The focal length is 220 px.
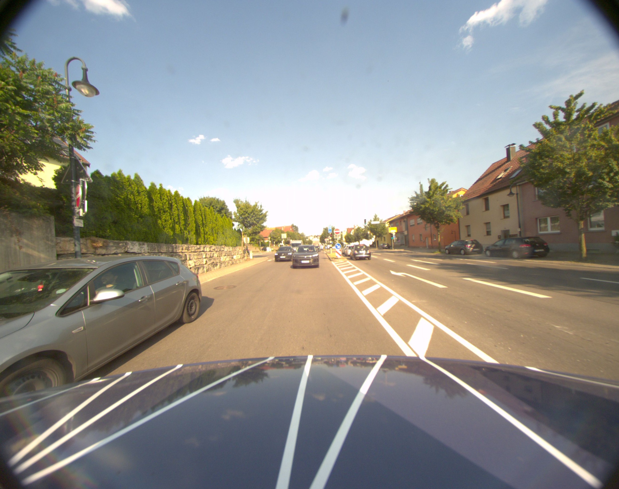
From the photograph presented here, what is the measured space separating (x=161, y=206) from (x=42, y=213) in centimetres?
617

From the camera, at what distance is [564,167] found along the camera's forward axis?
10612mm

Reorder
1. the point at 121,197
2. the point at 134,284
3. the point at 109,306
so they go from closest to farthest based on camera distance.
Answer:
the point at 109,306 < the point at 134,284 < the point at 121,197

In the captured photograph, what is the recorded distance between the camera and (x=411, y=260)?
741 inches

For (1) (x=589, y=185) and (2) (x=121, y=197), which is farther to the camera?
(1) (x=589, y=185)

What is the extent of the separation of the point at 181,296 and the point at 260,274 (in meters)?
8.89

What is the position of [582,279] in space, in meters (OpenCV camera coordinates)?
(10.08, 1.19, 8.06)

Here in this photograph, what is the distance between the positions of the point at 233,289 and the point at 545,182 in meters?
17.5

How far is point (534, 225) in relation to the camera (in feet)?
58.4

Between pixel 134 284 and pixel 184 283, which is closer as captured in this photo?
pixel 134 284

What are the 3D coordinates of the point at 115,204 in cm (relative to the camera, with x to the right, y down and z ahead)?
(-755, -164, 842)

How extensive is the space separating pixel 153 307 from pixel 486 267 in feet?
50.8

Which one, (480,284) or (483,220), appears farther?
(483,220)

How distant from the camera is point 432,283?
8410 millimetres

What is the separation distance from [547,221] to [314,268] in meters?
18.4

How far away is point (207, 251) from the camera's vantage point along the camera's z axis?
15.8 metres

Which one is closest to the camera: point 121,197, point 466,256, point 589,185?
point 121,197

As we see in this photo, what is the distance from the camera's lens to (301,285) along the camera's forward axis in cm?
896

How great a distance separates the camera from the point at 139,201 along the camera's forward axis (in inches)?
387

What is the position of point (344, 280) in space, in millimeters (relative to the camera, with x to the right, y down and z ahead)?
(1495, 1507, 9647)

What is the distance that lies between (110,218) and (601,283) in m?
17.2

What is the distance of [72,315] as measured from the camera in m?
2.34

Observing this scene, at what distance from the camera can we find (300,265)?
14274 millimetres
